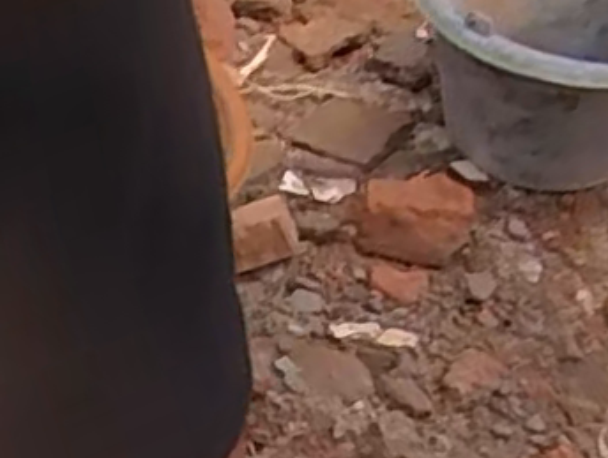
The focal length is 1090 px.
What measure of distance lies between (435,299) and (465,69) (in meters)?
0.188

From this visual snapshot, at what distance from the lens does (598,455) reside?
2.242 feet

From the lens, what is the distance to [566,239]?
33.06 inches

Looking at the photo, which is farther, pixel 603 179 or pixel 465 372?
pixel 603 179

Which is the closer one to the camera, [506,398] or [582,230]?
[506,398]

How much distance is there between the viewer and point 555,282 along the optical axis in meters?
0.811

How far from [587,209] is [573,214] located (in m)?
0.047

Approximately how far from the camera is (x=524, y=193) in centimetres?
88.1

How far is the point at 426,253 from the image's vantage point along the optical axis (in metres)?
0.790

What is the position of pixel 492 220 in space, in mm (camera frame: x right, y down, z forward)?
(144, -7, 840)

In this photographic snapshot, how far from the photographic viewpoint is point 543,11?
965 millimetres

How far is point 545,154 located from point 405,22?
347 mm

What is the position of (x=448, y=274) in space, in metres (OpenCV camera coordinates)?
(0.104, 0.034, 0.793)

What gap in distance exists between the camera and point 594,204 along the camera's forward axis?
0.919 m

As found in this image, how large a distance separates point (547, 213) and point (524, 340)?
16.5cm

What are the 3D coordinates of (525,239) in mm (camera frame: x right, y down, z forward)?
(171, 8, 847)

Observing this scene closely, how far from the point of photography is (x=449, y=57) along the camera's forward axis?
87.4 centimetres

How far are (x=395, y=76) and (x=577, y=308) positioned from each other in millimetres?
312

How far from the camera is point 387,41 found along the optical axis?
111.8 cm
